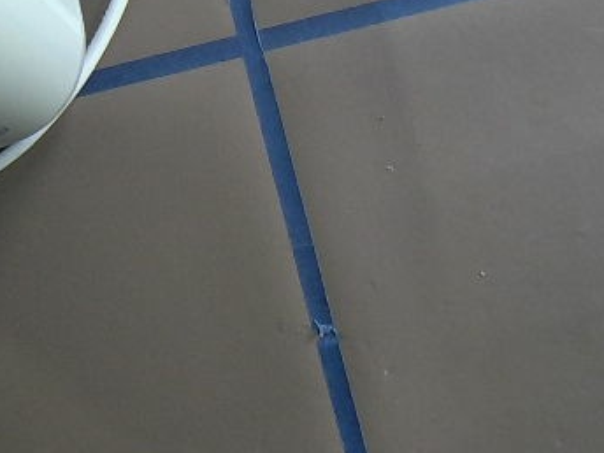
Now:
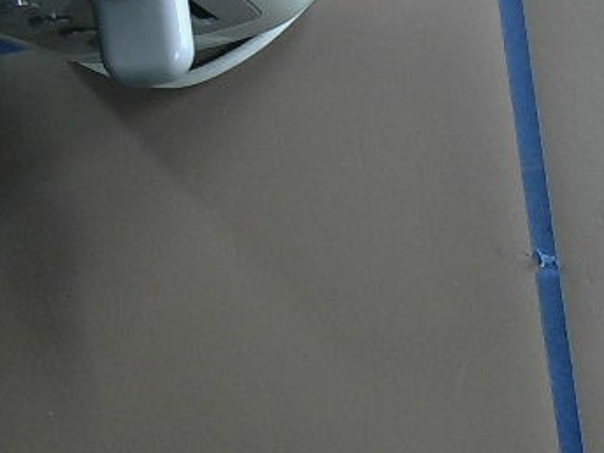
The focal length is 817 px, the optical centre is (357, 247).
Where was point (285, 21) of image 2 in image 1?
[41, 128]
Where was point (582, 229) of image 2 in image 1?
[353, 296]
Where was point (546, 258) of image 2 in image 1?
[325, 328]
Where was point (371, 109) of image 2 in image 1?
[141, 203]
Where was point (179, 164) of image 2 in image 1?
out of view
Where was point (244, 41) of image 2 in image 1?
[4, 148]
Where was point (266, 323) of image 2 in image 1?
[58, 425]
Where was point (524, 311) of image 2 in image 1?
[309, 380]
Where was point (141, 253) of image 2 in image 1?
out of view
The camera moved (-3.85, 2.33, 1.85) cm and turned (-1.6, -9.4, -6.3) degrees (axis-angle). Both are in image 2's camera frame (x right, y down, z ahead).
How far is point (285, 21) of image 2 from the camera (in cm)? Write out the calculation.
Match in image 1: (41, 128)
Lens distortion: small
Corrected for the turn = (41, 128) rotated by (1.6, 9.4, 6.3) degrees = (201, 85)
Disparity in x = 201 - 285 = -84 px
Pixels from centre = 201 - 357 = -156 px
Depth = (focal length * move right - pixels from centre * move ahead) / disparity = (817 * (-3.85) - (-156) * 1.85) / (-84) = (-3145.45 - (-288.6)) / (-84) = -2856.85 / (-84) = 34.0 cm
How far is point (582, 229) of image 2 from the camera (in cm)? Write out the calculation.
Match in image 1: (353, 296)
Lens distortion: small
Corrected for the turn = (353, 296) rotated by (1.6, 9.4, 6.3) degrees = (484, 280)
Disparity in x = 484 - 582 = -98 px
Pixels from centre = 484 - 357 = 127 px
Depth = (focal length * move right - pixels from centre * move ahead) / disparity = (817 * (-3.85) - 127 * 1.85) / (-98) = (-3145.45 - 234.95) / (-98) = -3380.4 / (-98) = 34.5 cm
